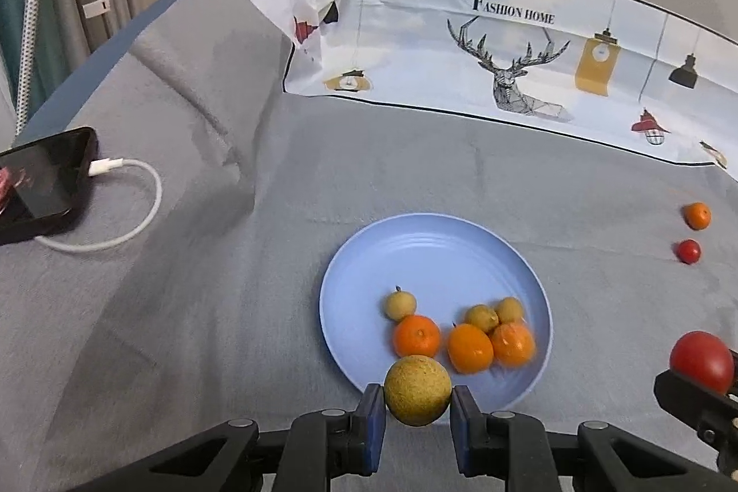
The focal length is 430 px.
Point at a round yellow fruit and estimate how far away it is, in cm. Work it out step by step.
Position in the image: (416, 391)
Opposite edges: (418, 355), (418, 426)
Span in pixels = 426 - 355 = 71 px
Real span ≈ 2.5 cm
Depth = focal length · real span / span in pixels = 430 · 2.5 / 71 = 15.1 cm
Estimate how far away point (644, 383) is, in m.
0.363
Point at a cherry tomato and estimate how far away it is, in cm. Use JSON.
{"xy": [688, 252], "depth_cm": 44.8}
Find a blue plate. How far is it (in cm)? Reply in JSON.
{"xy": [432, 259], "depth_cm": 38.8}
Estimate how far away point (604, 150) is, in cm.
54.6
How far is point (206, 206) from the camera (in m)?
0.290
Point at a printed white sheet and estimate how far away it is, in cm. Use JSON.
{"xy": [547, 53], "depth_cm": 57.3}
